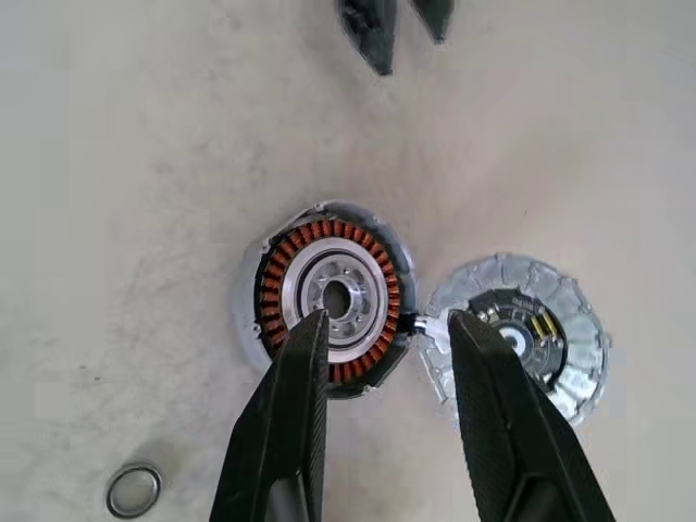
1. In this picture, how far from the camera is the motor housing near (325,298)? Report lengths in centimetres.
16cm or so.
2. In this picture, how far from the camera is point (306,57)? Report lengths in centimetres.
20cm or so.
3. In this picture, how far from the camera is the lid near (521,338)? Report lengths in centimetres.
13cm or so.
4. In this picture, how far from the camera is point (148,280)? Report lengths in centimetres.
15cm or so.
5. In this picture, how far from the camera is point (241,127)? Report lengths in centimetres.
18cm or so.
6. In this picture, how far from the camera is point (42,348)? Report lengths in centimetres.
13cm or so.
